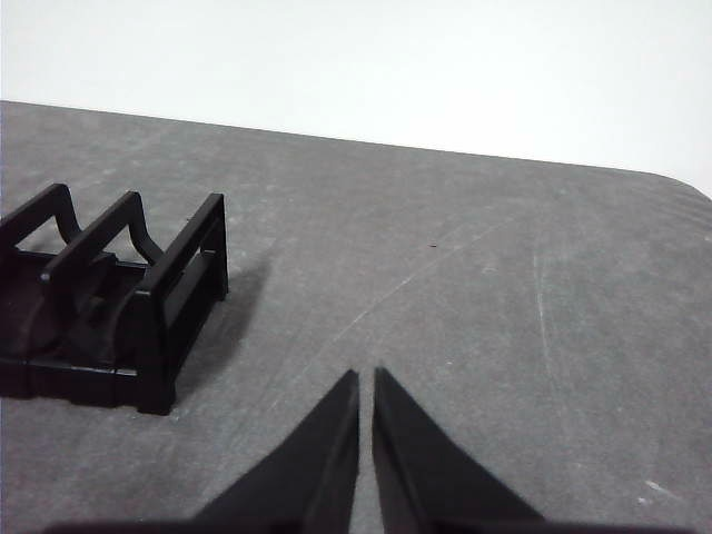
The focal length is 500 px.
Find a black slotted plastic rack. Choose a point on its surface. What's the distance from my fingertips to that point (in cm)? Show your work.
Where the fingertips would meet: pixel (368, 385), depth: about 12.3 cm
Black slotted plastic rack: pixel (102, 350), depth: about 26.4 cm
Forward = object depth - fingertip depth = 26.4 - 12.3 = 14.1 cm
Right of the fingertips: about -13.8 cm
Down from the fingertips: about 1.5 cm
Straight-line distance = sqrt(forward^2 + right^2 + down^2) = sqrt(14.1^2 + (-13.8)^2 + 1.5^2) = 19.8 cm
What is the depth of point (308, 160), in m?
0.621
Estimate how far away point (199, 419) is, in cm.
26.8
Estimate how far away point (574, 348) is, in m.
0.354
